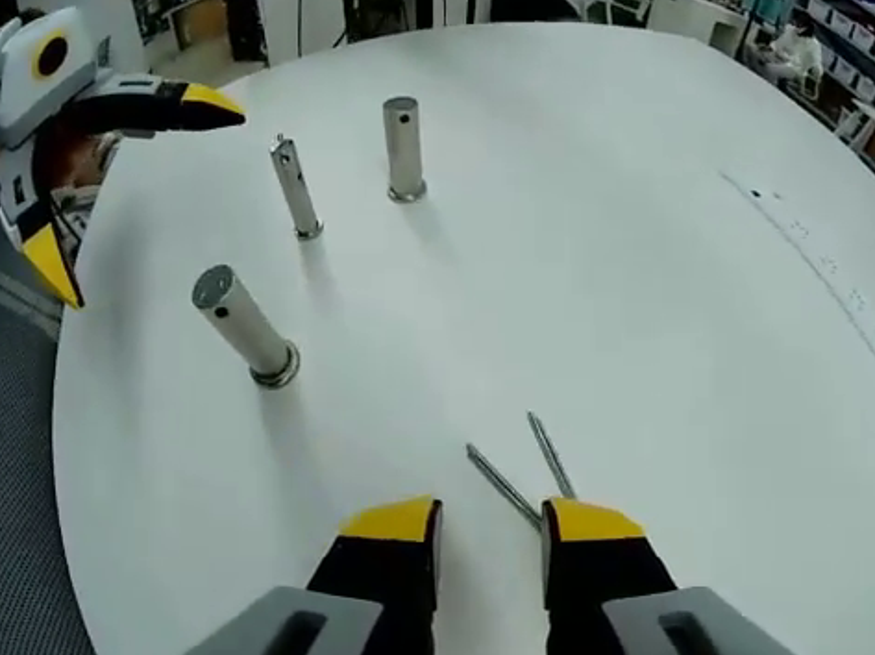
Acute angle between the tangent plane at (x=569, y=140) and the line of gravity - 90 degrees
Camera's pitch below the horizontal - 58 degrees
